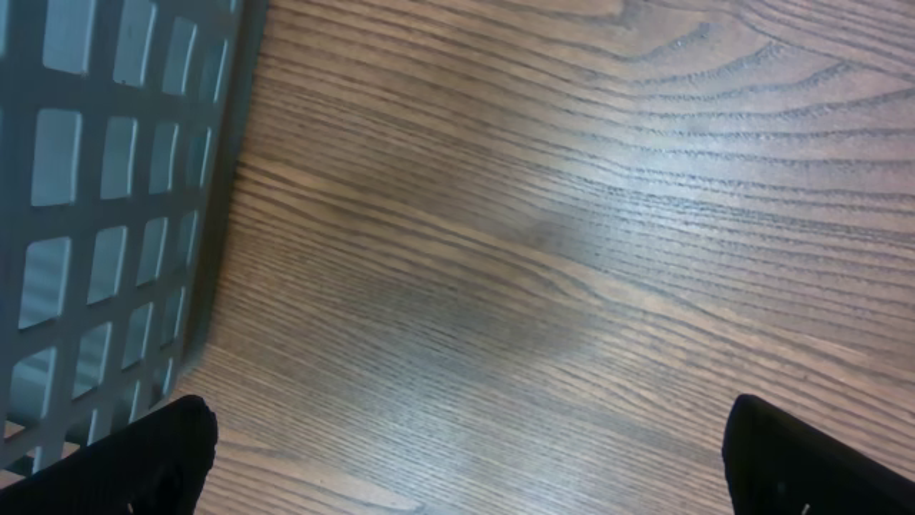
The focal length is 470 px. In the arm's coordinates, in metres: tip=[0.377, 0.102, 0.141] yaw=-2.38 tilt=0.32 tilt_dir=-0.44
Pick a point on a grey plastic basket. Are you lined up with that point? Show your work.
Grey plastic basket: pixel (116, 65)
Going straight down, the gripper lands at: (493, 280)
Offset right in the picture ≈ -0.110 m
Offset up in the picture ≈ 0.084 m
Picture right, in the arm's axes = (cos(yaw), sin(yaw)) = (cos(-2.38), sin(-2.38)) = (-0.724, -0.690)
Picture up, in the arm's axes = (-sin(yaw), cos(yaw)) = (0.690, -0.724)
Move = offset right × picture right + offset up × picture up = -0.110 × (-0.724, -0.690) + 0.084 × (0.690, -0.724) = (0.138, 0.015) m
Target = tip + move = (0.377, 0.102) + (0.138, 0.015) = (0.515, 0.117) m
Length of the move = √(0.138² + 0.015²) = 0.139 m
Lined up (within 0.02 m)? 0.139 ≥ 0.02, so no
